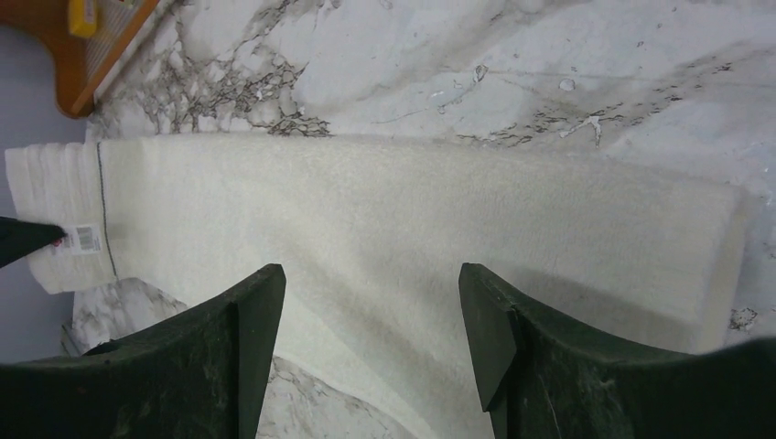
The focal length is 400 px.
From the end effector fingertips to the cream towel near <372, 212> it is 7.2 centimeters.
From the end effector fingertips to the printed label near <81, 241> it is 38.8 centimeters.
